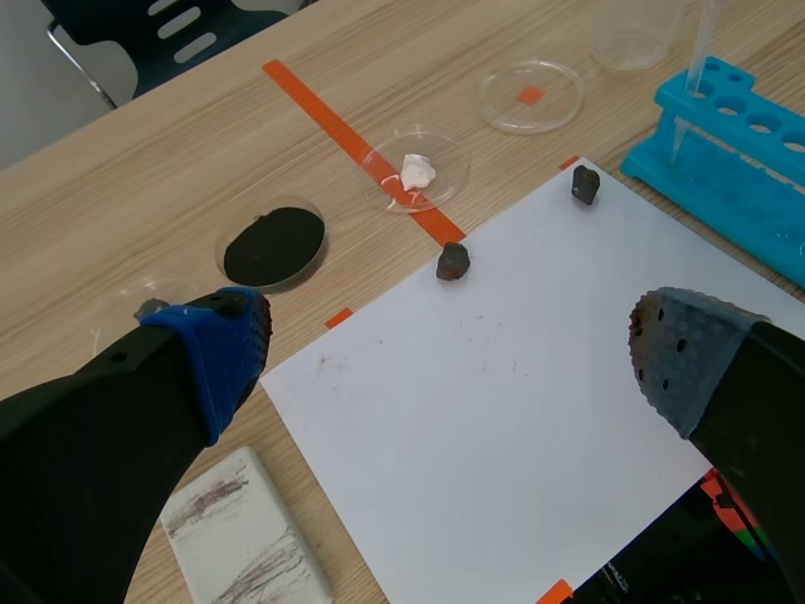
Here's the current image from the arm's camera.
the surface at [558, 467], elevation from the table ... 0.00 m
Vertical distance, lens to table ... 0.29 m
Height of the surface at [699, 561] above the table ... 0.00 m
